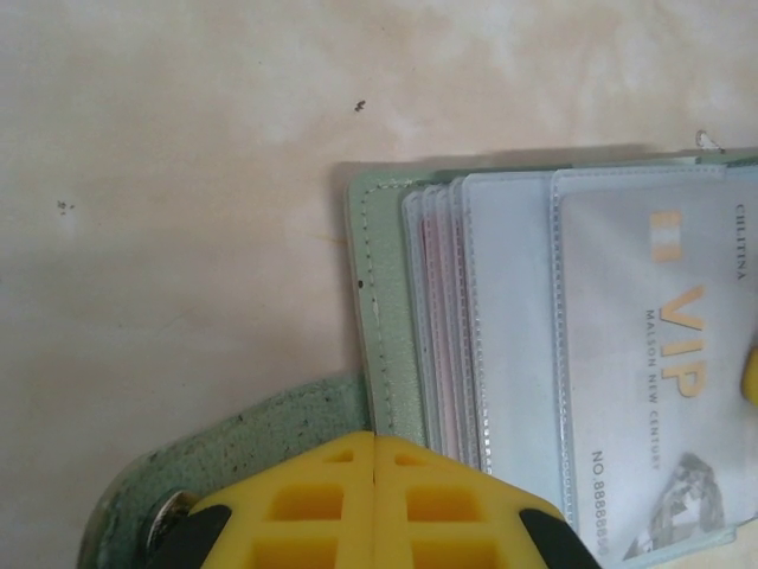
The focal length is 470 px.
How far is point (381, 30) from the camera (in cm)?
10.2
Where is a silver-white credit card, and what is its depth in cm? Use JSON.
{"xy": [659, 261], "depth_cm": 10.7}
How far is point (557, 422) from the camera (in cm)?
10.2
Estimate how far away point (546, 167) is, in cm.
11.5
